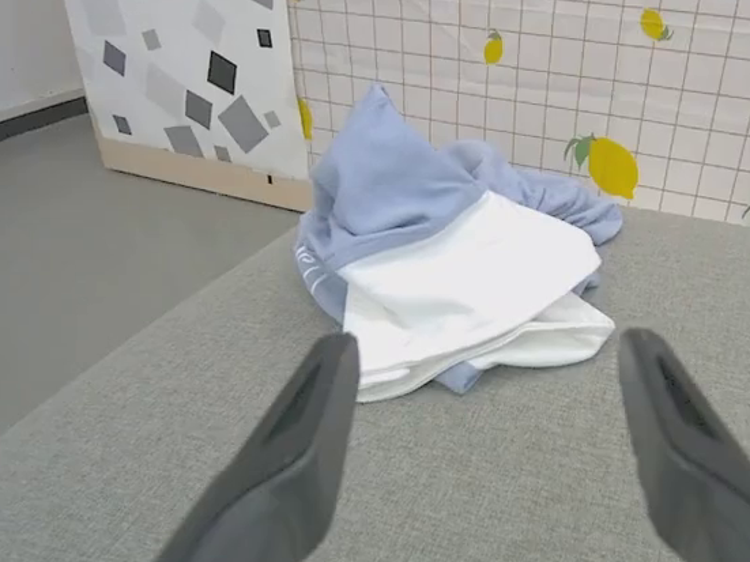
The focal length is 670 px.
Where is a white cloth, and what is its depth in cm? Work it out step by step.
Pixel: (463, 297)
Edge pixels: (344, 313), (598, 264)
Size in the image = sqrt((598 - 344)^2 + (313 - 264)^2) = 259 px
Actual size: about 13.1 cm
Distance from the camera = focal length * actual size / size in the image = 670 * 13.1 / 259 = 33.9 cm
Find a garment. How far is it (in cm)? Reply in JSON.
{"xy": [445, 236], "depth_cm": 32.5}
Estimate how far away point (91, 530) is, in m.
0.270
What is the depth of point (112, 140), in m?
1.423
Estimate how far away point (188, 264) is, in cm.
116.5
